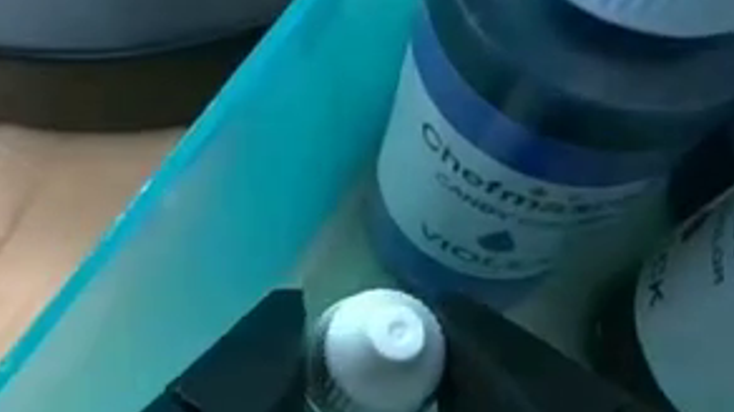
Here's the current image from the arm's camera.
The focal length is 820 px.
the spot at pixel (350,345) camera depth (inches): 3.8
the spot at pixel (564,383) depth value (inches): 3.2
depth of the spot at pixel (114,179) (inches): 5.8
lens-to-spot at pixel (400,197) distance (inches): 4.5
the spot at pixel (589,227) vs the spot at pixel (556,21) nearer camera: spot at pixel (556,21)
